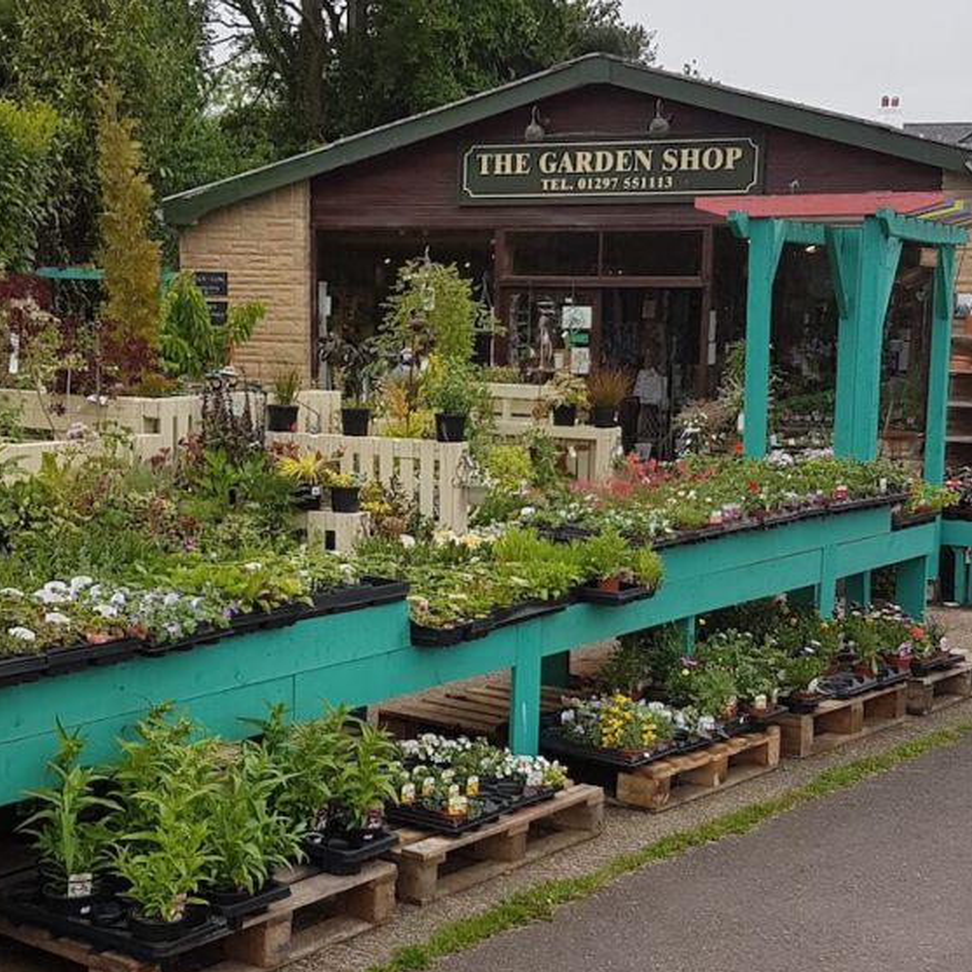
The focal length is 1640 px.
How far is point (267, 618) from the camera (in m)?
5.852
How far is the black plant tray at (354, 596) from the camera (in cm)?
628.1
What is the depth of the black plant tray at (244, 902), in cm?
510.7
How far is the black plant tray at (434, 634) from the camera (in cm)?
649.2
